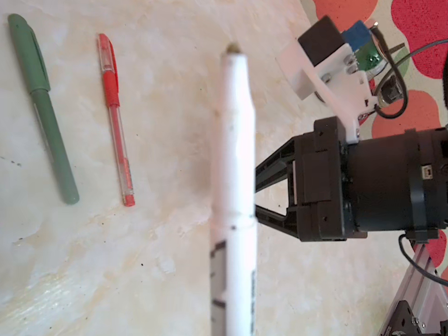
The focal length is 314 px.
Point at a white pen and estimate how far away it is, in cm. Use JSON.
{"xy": [233, 213], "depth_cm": 6.3}
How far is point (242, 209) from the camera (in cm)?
6.3
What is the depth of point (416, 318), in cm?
52.3
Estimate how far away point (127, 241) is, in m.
0.250
